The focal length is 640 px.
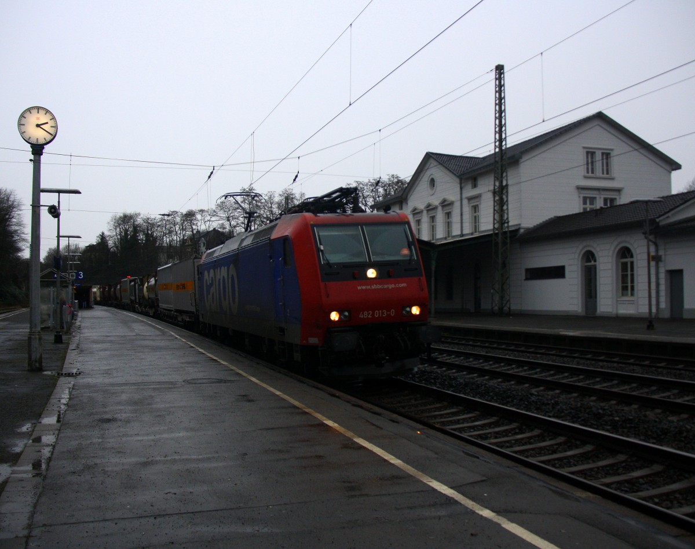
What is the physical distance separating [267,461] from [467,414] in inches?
150

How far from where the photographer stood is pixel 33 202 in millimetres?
12711

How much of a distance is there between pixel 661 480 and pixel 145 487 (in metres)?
4.65

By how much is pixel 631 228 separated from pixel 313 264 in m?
21.1

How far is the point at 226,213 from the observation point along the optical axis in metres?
49.6

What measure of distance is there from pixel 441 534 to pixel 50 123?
38.8 ft

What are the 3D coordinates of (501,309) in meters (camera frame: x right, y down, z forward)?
(7.94, 1.82, 32.84)

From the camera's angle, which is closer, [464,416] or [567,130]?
[464,416]

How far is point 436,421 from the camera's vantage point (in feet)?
28.4

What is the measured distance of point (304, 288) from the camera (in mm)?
10258

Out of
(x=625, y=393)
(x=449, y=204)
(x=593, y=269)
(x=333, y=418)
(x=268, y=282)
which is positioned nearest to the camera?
(x=333, y=418)

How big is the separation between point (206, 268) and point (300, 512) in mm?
16767

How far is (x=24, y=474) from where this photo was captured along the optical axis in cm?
554

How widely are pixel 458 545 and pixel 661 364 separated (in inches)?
471

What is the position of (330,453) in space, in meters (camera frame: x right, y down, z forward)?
(-0.17, 1.75, 6.21)

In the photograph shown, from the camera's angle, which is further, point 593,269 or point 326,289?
point 593,269

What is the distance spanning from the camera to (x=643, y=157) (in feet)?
125

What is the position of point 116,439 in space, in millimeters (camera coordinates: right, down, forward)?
(-2533, 1807, 6965)

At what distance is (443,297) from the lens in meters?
43.6

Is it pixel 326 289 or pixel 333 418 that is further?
pixel 326 289

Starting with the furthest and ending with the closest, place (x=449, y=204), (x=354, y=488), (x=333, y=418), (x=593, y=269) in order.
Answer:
(x=449, y=204) > (x=593, y=269) > (x=333, y=418) > (x=354, y=488)

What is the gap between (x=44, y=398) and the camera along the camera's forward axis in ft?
30.8

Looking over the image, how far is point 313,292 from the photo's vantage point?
33.3 feet
